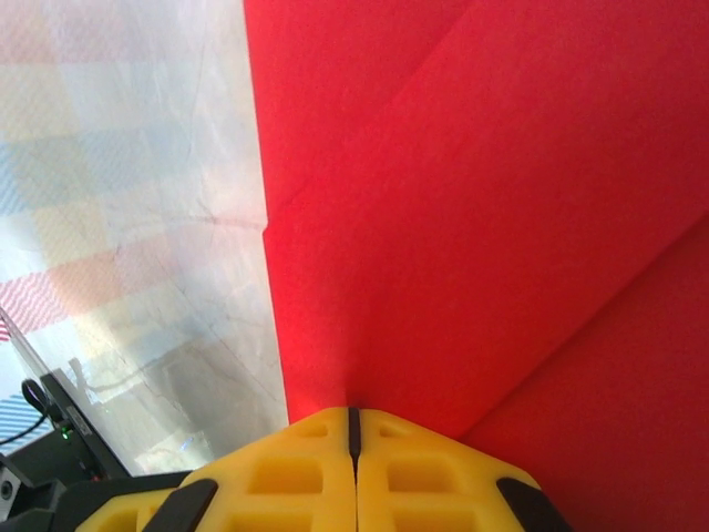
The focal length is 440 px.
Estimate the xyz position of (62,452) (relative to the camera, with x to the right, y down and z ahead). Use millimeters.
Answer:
(-246, 159, 370)

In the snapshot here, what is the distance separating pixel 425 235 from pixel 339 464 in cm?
3.7

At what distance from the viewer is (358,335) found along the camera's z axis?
0.082 m

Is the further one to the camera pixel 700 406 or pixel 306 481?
pixel 306 481

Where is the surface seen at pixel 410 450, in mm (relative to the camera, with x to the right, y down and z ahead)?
(10, 30, 71)

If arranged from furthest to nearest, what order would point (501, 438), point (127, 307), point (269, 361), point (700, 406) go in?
1. point (127, 307)
2. point (269, 361)
3. point (501, 438)
4. point (700, 406)

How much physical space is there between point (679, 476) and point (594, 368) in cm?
1.6

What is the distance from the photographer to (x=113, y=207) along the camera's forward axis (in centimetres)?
15.0

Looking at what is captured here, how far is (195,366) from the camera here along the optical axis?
152 mm

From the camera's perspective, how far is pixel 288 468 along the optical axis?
0.070m

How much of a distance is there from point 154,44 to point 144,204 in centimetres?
5.0

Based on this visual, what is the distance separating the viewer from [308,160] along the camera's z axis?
0.075 metres

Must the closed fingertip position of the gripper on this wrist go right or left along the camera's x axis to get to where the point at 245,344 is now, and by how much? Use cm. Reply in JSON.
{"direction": "left", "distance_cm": 3.0}

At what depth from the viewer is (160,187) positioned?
12.0 centimetres

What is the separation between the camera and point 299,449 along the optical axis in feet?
0.235

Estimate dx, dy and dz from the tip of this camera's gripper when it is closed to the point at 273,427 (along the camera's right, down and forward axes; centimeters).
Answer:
(-2.4, 1.1, 3.3)

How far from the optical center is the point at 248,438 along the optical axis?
0.466ft

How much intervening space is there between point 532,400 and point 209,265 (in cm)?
8.6

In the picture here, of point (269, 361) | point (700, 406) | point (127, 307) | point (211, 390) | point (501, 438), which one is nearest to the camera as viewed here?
point (700, 406)

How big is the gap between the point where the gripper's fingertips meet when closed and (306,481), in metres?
0.024

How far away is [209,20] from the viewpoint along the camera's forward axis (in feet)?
0.265

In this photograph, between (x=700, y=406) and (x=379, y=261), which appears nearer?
(x=700, y=406)

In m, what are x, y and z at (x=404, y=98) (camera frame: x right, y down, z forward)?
(0.008, -0.023, 0.059)

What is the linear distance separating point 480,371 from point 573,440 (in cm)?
1.5

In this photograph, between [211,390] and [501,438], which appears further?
[211,390]

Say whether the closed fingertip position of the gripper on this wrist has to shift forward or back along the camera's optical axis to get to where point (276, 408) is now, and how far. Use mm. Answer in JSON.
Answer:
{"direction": "forward", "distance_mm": 28}

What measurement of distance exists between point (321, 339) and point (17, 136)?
0.203 m
